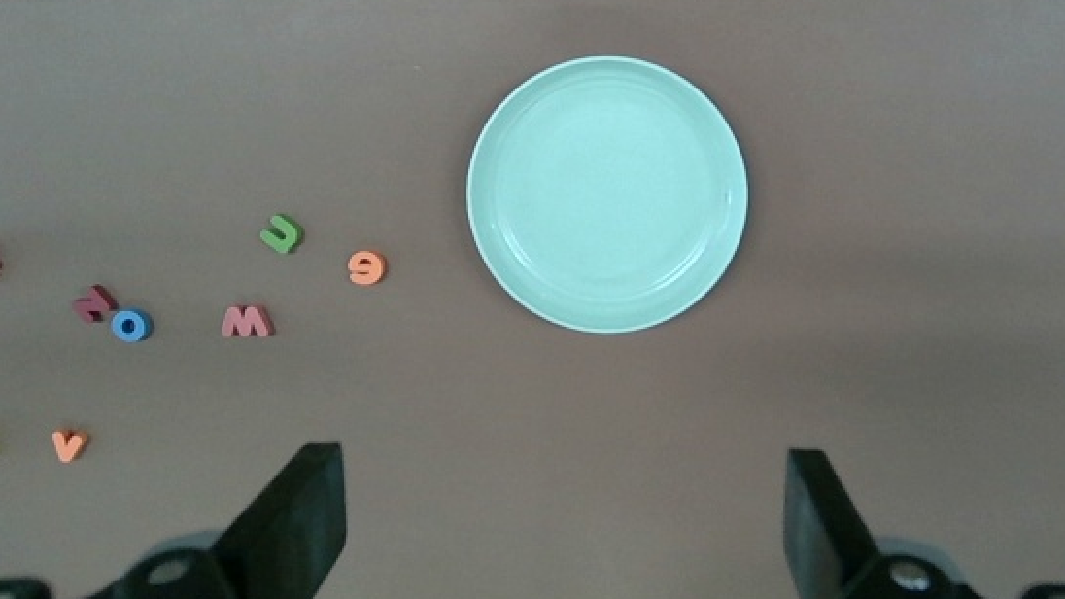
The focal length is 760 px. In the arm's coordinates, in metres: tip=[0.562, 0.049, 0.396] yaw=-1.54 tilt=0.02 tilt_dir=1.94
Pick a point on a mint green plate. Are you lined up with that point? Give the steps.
Mint green plate: at (609, 193)
Where the gripper would land: (610, 207)
Offset right in the image: about -0.001 m
Offset up in the image: about 0.011 m
Image right, in the arm's axes = (cos(yaw), sin(yaw)) = (cos(-1.54), sin(-1.54)) = (0.031, -1.000)
Image up, in the arm's axes = (-sin(yaw), cos(yaw)) = (1.000, 0.031)
Move = offset right * image right + offset up * image up = -0.001 * (0.031, -1.000) + 0.011 * (1.000, 0.031) = (0.011, 0.001) m
New position = tip + move = (0.562, 0.049) + (0.011, 0.001) = (0.573, 0.050) m
Distance to move = sqrt(0.011^2 + 0.001^2) = 0.011 m
Lined up (within 0.02 m)? 0.011 < 0.02, so yes
